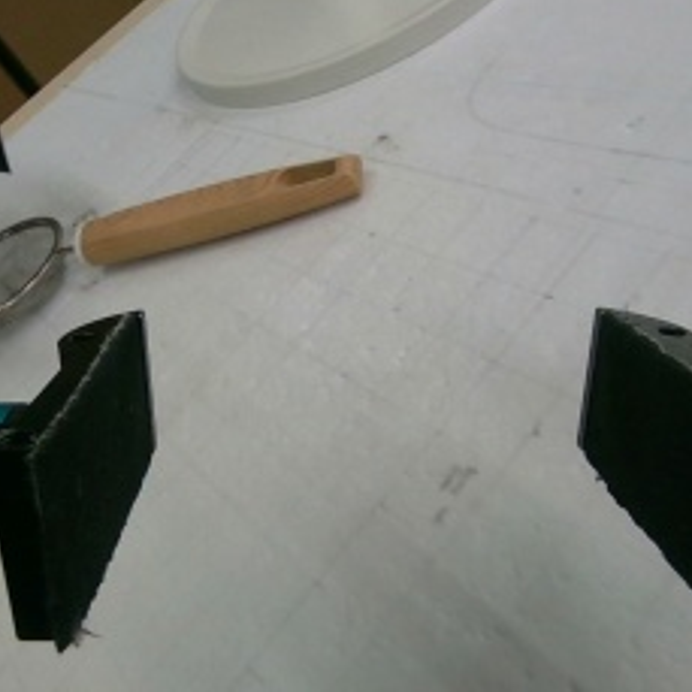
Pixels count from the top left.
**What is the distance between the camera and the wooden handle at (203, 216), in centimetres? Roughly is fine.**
About 25 cm

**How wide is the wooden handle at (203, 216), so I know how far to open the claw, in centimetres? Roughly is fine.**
About 2 cm

